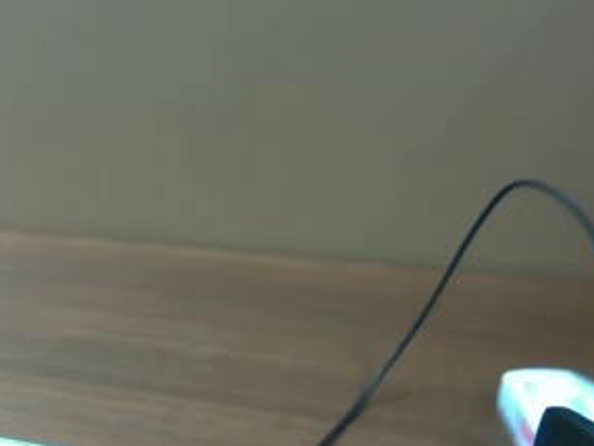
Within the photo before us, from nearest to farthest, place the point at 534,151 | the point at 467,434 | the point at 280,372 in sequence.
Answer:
the point at 467,434 < the point at 280,372 < the point at 534,151

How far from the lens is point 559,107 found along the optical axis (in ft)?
1.939

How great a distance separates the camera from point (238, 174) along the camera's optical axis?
0.650 meters

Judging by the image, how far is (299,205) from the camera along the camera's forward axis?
0.656m

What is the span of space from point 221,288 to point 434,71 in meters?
0.263

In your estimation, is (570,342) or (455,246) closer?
(570,342)

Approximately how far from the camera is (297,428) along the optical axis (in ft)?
1.444

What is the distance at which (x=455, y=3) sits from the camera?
56.5 centimetres

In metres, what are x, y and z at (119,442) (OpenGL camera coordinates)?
(-0.111, -0.137, -0.417)

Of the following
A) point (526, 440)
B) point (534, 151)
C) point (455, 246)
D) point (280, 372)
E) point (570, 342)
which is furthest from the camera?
point (455, 246)

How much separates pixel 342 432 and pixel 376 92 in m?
0.298

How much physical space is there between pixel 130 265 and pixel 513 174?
35.8 cm

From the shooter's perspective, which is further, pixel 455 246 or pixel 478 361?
pixel 455 246

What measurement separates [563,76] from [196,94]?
0.313m

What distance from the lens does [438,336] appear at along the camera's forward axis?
1.800ft

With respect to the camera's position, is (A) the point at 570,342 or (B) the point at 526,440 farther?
(A) the point at 570,342

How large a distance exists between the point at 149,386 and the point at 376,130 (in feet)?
0.990

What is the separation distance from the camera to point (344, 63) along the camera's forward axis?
0.595 meters

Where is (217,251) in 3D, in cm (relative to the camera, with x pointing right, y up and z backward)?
(-8.0, -2.8, -67.3)

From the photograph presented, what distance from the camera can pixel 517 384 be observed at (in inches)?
17.77

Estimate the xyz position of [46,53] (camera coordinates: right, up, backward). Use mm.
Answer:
(-242, 164, -622)

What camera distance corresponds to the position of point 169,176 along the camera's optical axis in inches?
25.98

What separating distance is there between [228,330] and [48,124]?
0.289 meters
